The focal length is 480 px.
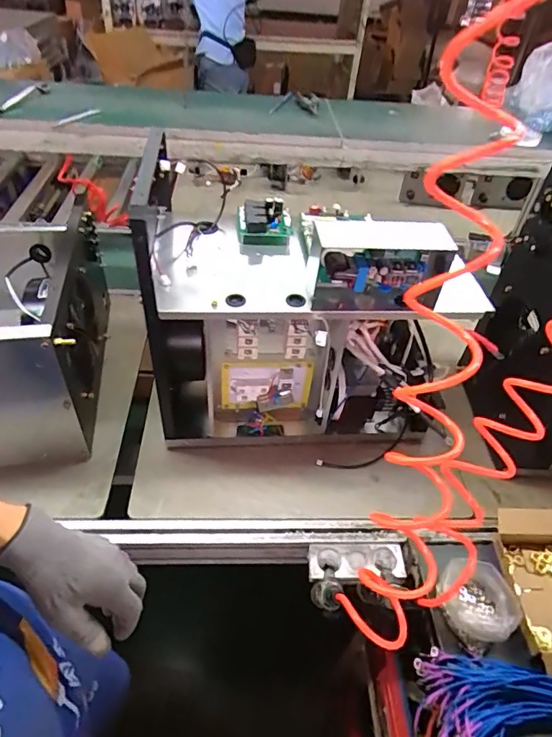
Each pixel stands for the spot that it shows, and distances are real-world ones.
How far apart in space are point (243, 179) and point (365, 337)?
111.9 centimetres

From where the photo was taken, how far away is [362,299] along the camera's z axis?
2.318ft

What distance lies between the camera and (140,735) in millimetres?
1180

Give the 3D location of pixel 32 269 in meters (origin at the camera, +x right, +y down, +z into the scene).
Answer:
(-0.469, -0.191, 0.917)

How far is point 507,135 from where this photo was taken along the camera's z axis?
42.63 inches

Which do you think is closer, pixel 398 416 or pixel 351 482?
pixel 351 482

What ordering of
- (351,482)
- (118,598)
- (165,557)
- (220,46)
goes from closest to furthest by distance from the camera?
(118,598), (165,557), (351,482), (220,46)

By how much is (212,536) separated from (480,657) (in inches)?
16.62

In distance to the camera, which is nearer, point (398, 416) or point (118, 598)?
point (118, 598)

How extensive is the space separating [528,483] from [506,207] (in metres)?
1.339

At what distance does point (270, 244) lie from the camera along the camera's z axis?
2.606 feet

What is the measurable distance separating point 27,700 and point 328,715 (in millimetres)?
1016

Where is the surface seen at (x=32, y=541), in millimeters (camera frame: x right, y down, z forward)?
(-218, 155, 427)

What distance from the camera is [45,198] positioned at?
7.261 ft

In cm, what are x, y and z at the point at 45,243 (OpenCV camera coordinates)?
(-43.9, -23.8, 90.5)

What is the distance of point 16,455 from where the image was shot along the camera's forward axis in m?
0.849

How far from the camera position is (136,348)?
109.6 cm

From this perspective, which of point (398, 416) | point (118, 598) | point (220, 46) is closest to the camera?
point (118, 598)

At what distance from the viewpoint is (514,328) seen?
0.853 m

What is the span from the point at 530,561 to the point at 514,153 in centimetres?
86.1

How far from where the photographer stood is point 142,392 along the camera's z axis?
1109 millimetres

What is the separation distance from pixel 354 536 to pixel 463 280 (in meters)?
0.464

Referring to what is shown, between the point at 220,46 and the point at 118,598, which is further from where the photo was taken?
the point at 220,46
